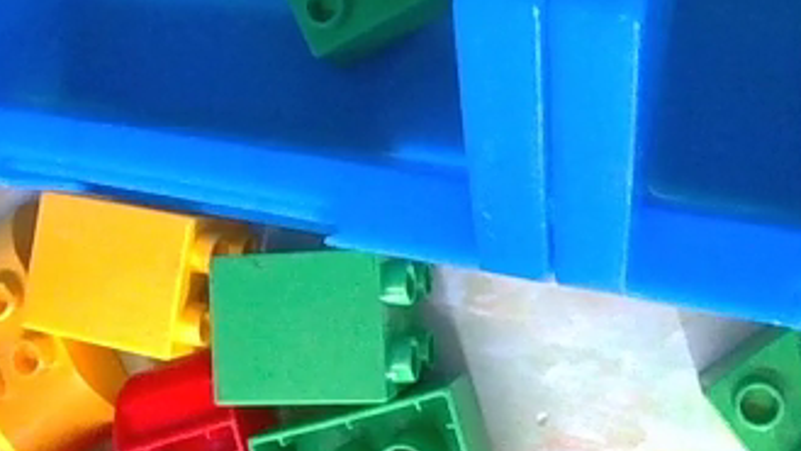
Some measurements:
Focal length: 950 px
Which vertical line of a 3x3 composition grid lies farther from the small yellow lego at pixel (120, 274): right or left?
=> Right
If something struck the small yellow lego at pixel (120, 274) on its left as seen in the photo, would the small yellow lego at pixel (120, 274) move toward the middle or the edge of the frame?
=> The middle
